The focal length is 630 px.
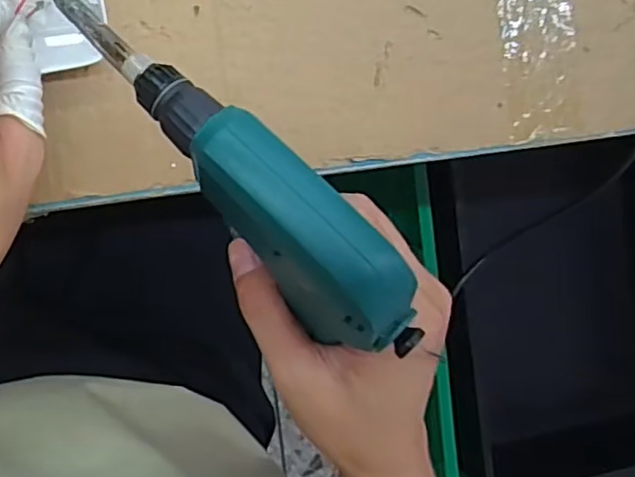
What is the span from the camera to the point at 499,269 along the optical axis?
112.7cm

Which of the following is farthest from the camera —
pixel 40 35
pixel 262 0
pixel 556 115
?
pixel 556 115

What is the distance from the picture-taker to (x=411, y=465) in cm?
31.2

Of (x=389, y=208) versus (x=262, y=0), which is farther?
(x=389, y=208)

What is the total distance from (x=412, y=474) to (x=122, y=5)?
0.257 m

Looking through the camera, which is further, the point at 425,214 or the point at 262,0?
the point at 425,214

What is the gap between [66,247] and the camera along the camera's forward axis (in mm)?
476

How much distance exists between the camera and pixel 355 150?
34.0 centimetres

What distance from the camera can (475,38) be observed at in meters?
0.353

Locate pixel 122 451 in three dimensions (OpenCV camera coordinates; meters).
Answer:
(-0.102, 0.109, 0.327)

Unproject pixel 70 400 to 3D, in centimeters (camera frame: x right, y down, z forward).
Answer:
(-14.0, 9.1, 34.7)

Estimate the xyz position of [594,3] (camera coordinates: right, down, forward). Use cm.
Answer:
(15.0, -13.4, 37.8)

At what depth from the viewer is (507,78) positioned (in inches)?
14.34

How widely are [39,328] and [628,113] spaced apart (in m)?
0.423

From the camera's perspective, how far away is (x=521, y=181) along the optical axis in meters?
0.789

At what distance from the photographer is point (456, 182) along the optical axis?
825 millimetres

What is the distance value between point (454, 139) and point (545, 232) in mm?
780

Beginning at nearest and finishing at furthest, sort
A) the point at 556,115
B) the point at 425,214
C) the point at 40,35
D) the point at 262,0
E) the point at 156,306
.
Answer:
the point at 40,35
the point at 262,0
the point at 556,115
the point at 156,306
the point at 425,214

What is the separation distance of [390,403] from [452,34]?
19.4 cm

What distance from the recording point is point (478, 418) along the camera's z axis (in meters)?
0.887

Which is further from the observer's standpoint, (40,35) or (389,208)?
(389,208)

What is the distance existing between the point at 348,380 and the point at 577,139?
20.8cm
